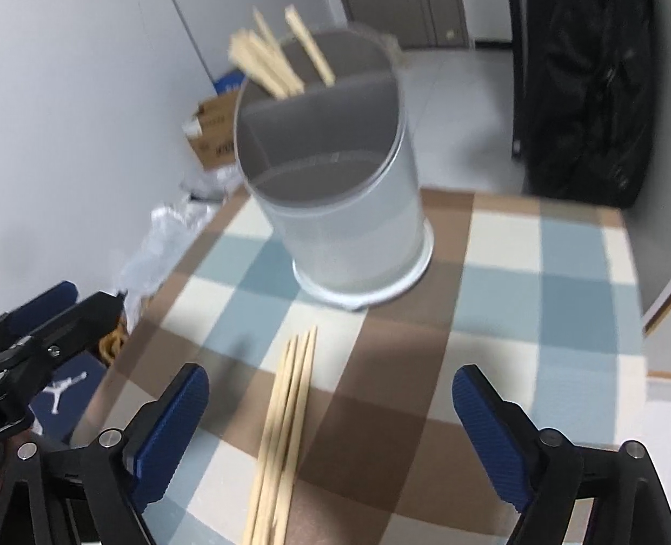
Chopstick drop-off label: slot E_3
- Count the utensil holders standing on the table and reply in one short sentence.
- There is one utensil holder on the table.
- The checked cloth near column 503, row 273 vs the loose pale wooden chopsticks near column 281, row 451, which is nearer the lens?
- It looks like the loose pale wooden chopsticks is nearer.
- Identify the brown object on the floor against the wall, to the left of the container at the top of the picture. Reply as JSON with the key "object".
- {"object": "cardboard box"}
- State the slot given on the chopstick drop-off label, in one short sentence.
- The chopstick drop-off slot is E_3.
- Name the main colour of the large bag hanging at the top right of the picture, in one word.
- Black
